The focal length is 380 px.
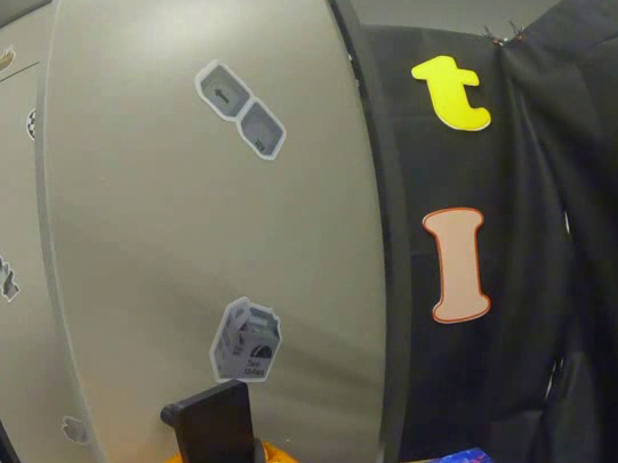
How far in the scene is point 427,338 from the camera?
2.864 feet

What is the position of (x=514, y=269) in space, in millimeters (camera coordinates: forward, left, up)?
(898, -574, -88)

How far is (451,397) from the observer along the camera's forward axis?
2.854ft

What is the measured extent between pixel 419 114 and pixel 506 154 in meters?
0.280

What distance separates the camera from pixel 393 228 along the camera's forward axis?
0.957 ft

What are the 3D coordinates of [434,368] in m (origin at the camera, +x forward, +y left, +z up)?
(0.870, -0.350, -0.389)

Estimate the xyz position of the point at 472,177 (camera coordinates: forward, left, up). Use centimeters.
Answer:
(91.6, -44.3, 17.9)

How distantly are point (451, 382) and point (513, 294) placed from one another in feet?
1.045

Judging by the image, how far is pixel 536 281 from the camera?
865mm

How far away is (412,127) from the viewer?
0.917 m

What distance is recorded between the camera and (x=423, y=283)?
881 millimetres

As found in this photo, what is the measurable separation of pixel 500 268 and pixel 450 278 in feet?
0.541

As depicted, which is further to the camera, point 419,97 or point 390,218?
point 419,97

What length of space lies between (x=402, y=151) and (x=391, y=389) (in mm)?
748

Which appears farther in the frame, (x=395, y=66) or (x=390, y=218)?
(x=395, y=66)

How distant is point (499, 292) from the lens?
2.943ft

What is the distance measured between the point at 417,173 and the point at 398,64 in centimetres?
37.7

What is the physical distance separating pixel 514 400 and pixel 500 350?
17.8 cm

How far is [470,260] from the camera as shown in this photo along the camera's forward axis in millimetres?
896

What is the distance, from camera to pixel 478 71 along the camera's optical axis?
3.124 ft
